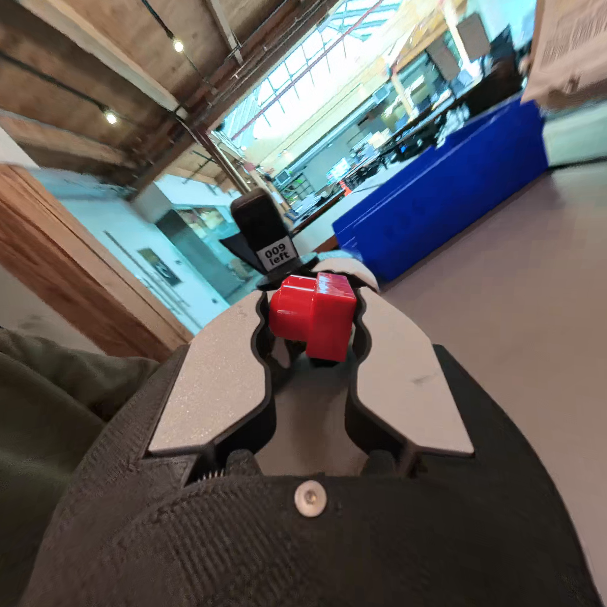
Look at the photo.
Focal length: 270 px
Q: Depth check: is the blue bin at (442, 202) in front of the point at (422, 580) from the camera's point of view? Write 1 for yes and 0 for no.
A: 0
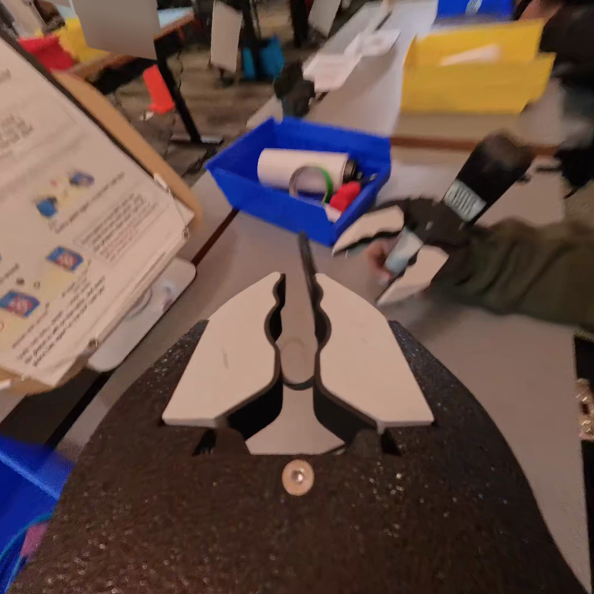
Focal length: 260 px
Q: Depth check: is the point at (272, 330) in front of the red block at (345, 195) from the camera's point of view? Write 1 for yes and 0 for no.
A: 1
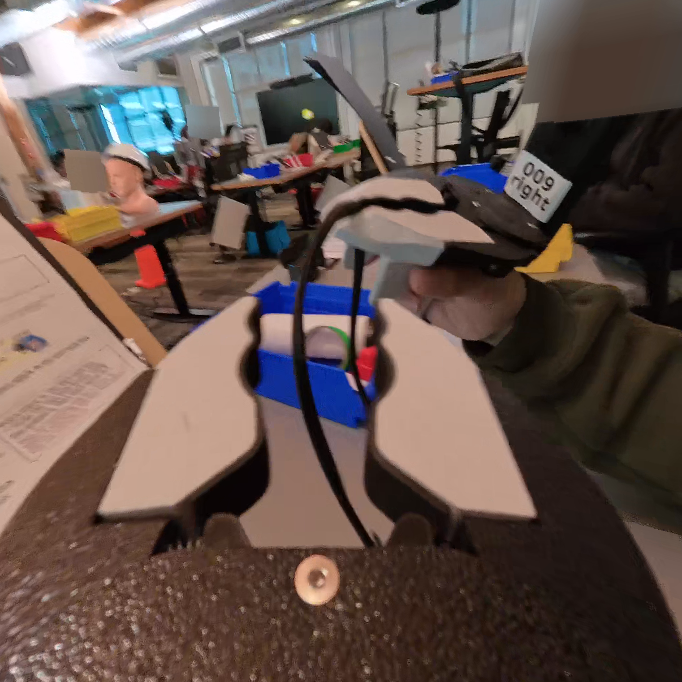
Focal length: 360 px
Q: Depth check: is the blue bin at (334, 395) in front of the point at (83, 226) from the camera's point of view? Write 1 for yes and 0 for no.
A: 1
